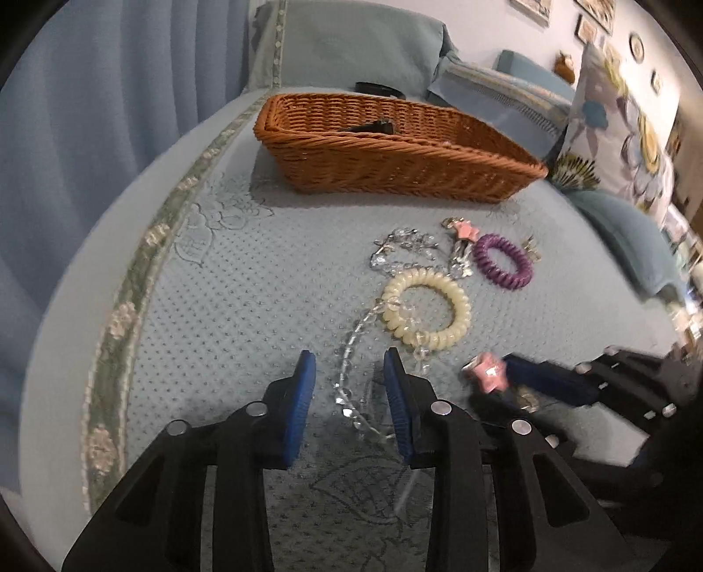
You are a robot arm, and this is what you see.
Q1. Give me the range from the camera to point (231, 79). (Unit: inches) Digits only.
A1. 27.2

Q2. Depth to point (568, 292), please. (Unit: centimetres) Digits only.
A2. 18.5

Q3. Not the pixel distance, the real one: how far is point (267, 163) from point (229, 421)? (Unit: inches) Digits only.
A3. 10.5

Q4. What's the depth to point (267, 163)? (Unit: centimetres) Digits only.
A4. 26.0

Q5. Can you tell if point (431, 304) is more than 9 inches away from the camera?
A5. No.

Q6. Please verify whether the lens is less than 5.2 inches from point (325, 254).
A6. No.

